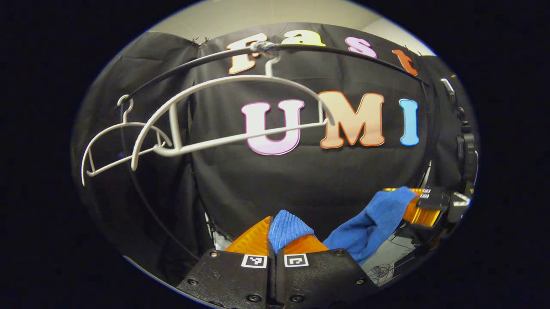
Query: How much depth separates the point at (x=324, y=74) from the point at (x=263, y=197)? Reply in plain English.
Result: Depth-wise, the point at (x=263, y=197) exceeds the point at (x=324, y=74) by 22.1 cm.
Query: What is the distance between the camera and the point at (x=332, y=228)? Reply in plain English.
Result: In camera coordinates, the point at (x=332, y=228) has a depth of 64.5 cm.
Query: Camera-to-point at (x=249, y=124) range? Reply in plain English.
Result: The distance between the lens and the point at (x=249, y=124) is 69.1 cm.
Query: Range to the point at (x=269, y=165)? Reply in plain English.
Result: From where the picture was taken, the point at (x=269, y=165) is about 68.0 cm away.
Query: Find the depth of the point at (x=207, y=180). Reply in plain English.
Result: The point at (x=207, y=180) appears at a camera distance of 77.0 cm.
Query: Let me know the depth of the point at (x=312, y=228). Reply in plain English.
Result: Measured from the camera, the point at (x=312, y=228) is 68.5 cm away.
